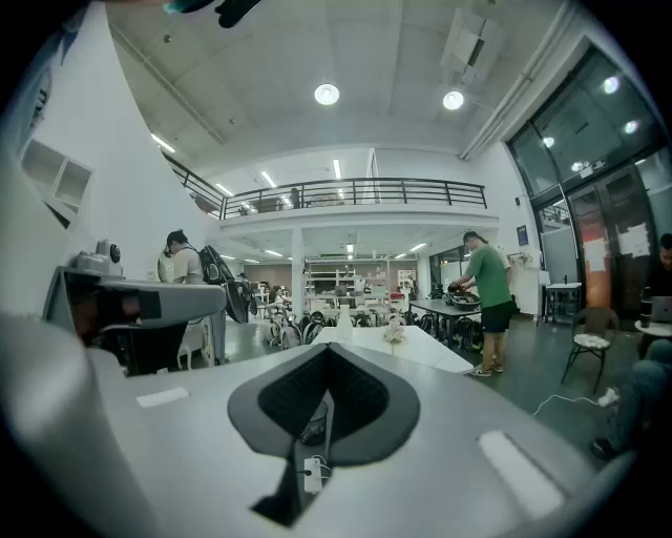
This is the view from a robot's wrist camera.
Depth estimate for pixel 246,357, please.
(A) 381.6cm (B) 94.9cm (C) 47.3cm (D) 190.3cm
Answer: D
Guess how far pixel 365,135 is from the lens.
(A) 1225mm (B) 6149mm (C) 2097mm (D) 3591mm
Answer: D
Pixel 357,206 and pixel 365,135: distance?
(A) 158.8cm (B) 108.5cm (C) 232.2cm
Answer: C
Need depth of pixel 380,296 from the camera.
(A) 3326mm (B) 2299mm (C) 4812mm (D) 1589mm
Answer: A
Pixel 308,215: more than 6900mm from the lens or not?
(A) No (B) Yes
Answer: A
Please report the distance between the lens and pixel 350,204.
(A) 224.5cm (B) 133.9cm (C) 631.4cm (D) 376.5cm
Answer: D
